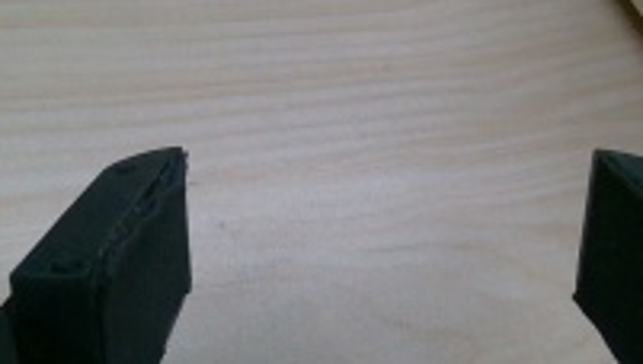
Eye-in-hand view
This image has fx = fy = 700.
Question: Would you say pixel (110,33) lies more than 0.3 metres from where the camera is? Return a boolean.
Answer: false

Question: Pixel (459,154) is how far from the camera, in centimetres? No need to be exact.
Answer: approx. 19 centimetres

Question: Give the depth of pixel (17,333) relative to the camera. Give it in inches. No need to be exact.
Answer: approx. 3 inches

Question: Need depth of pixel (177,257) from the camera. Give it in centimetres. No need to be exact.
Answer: approx. 9 centimetres

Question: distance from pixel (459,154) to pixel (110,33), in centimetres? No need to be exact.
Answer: approx. 10 centimetres

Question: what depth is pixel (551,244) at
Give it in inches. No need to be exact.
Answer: approx. 7 inches

